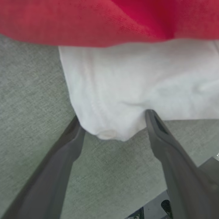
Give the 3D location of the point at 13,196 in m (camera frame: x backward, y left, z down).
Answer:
(-0.103, 0.067, 0.060)

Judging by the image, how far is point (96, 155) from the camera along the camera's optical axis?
0.10m

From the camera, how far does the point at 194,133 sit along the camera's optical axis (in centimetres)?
11.2

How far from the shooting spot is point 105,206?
11.8cm

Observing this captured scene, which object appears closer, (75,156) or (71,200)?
(75,156)

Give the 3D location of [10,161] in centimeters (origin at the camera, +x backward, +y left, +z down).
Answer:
(-9.6, 6.4, 3.4)

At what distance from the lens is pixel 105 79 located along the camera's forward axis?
93mm

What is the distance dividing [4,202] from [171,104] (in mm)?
135

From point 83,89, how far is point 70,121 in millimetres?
22

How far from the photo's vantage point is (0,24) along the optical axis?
67mm

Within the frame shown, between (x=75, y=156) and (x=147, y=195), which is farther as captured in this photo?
(x=147, y=195)

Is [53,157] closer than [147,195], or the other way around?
[53,157]

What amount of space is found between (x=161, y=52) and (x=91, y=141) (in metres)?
0.07

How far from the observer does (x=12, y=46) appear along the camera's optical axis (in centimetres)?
8.0

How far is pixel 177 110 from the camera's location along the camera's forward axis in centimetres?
10.5

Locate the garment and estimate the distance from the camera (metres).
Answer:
(156, 82), 0.097 metres

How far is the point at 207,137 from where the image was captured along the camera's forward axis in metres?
0.11
